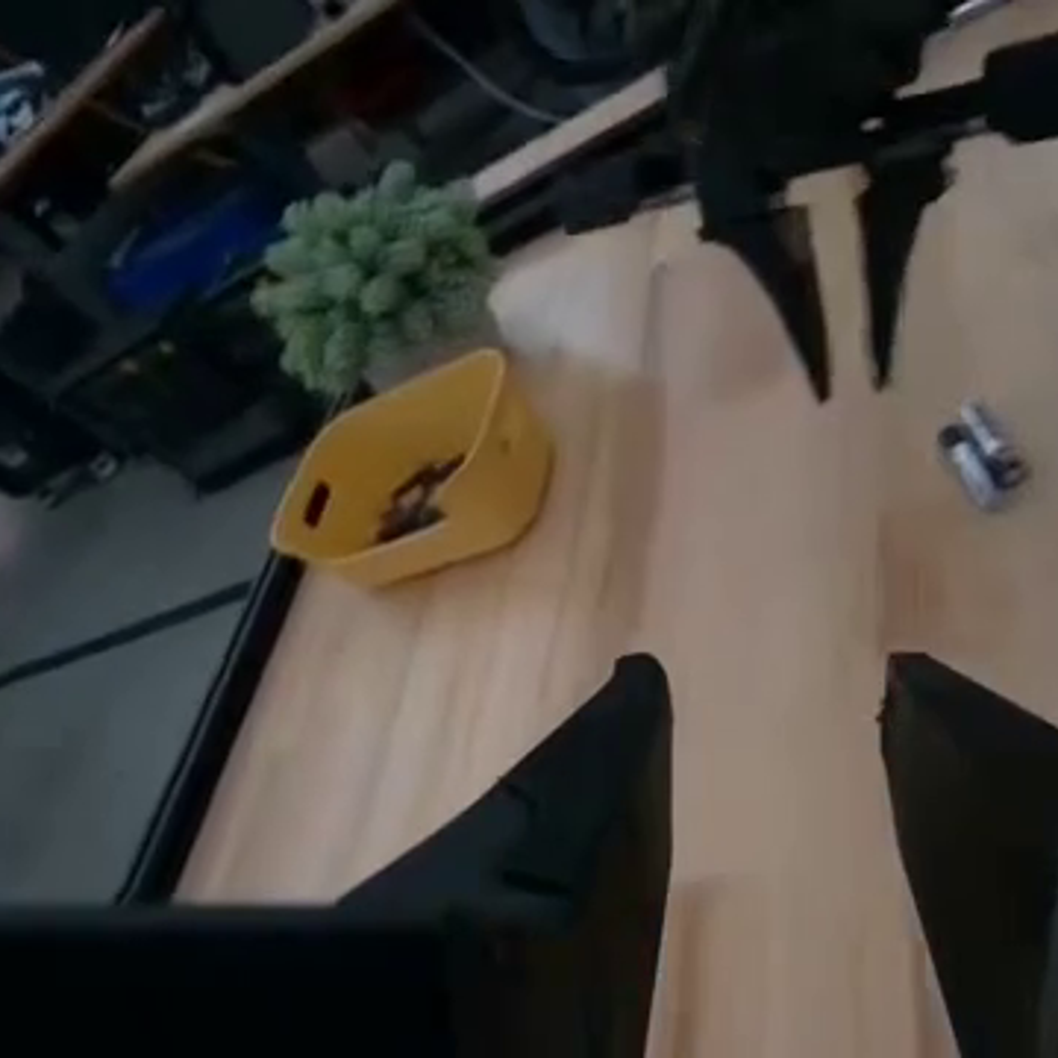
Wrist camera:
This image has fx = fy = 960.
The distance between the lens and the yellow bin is 54.7 cm.
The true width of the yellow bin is 16.3 cm.
